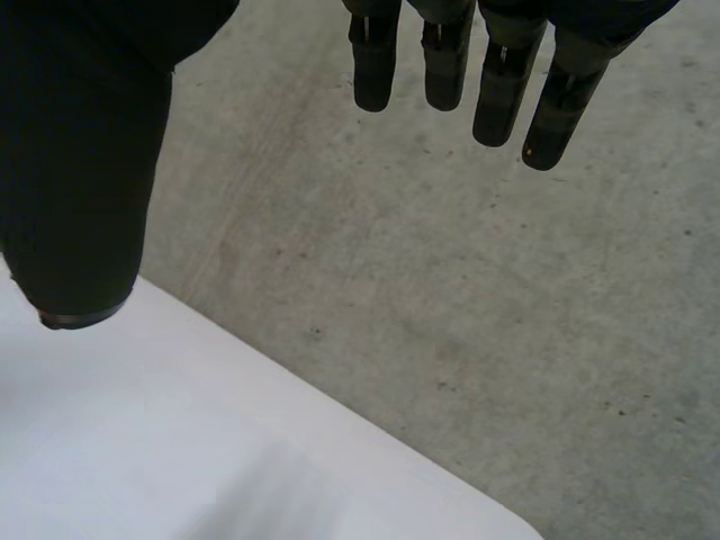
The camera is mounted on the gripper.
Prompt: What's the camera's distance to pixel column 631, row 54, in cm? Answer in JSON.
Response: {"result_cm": 58.4}

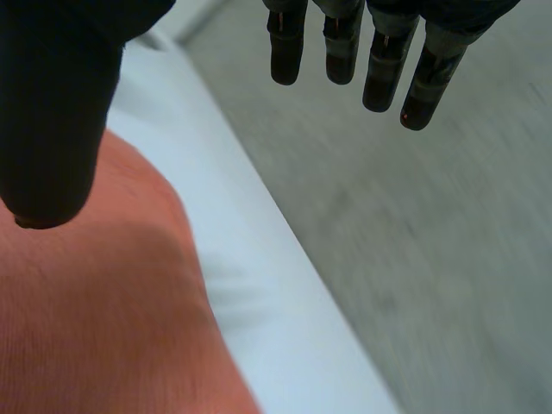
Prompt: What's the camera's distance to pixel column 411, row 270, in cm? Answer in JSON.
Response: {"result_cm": 51.9}

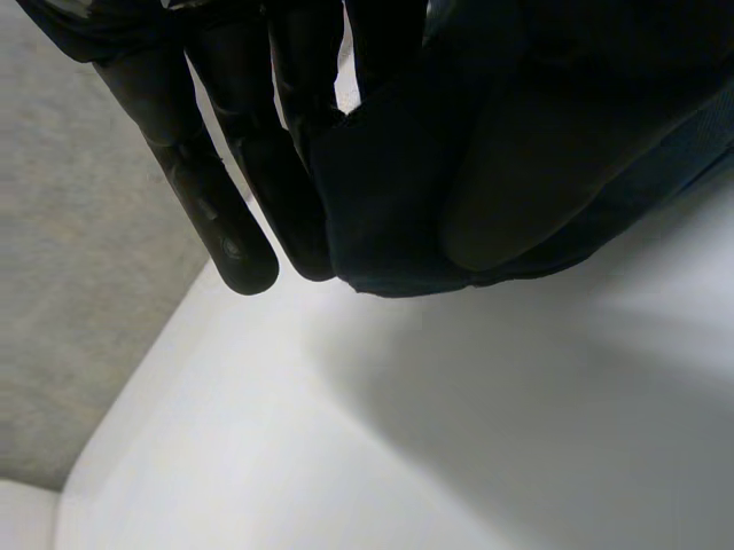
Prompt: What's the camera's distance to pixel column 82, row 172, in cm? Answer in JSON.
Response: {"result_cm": 47.8}

